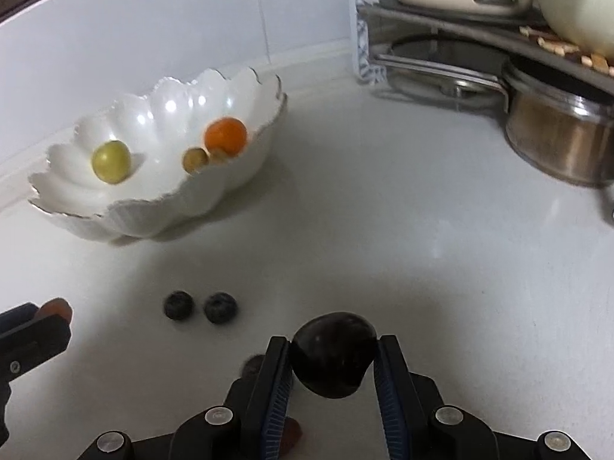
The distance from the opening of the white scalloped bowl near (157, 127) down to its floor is 2.4 in.
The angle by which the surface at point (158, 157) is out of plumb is 88 degrees.
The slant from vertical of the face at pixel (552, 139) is 5 degrees.
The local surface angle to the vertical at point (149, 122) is 41 degrees.
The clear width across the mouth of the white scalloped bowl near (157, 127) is 10.7 in.
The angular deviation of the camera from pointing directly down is 48 degrees.
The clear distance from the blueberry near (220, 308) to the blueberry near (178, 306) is 0.5 in.
